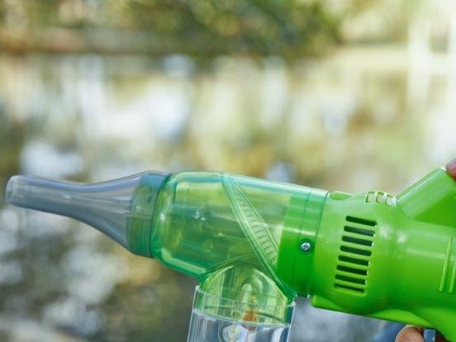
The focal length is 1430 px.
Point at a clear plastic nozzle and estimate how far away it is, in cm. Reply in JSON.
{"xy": [97, 204], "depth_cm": 67.6}
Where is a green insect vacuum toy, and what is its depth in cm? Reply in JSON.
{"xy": [337, 275], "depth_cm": 67.2}
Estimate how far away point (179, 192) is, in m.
0.673
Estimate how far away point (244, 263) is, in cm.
68.1
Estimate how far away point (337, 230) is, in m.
0.669
